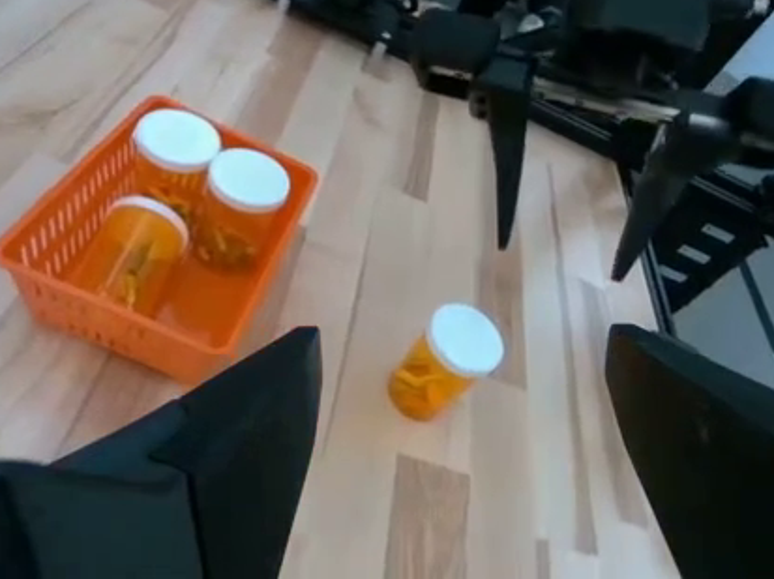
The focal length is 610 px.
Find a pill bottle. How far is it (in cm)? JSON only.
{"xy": [454, 355], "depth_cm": 32.5}
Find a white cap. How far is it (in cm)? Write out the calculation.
Location: (175, 137)
Edge pixels: (140, 122), (212, 158)
Span in the image = √((212 − 140)² + (158 − 122)²) = 80 px
Physical span ≈ 4.3 cm
Depth = focal length × physical span ÷ span in the image = 610 × 4.3 ÷ 80 = 32.8 cm
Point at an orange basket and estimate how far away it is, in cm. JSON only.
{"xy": [182, 343], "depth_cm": 27.5}
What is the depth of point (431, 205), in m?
0.516
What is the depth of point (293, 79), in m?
0.546
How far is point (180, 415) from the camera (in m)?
0.071
